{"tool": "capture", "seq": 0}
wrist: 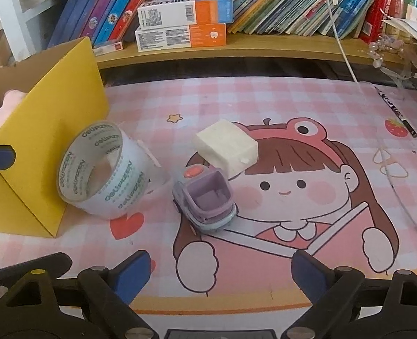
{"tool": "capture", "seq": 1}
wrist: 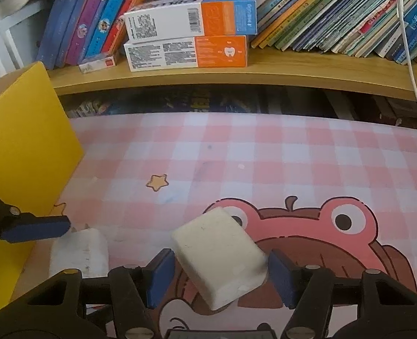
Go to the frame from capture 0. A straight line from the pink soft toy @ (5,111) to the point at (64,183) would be 0.176 metres long.
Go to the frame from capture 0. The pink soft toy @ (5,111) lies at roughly 0.293 metres from the camera.
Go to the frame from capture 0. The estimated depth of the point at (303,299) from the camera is 0.186 metres.
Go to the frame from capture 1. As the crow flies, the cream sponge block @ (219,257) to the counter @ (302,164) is 0.134 metres.
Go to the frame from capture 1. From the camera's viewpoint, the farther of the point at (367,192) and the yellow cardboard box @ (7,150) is the point at (367,192).
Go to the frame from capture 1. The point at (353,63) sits 0.294 metres from the camera.
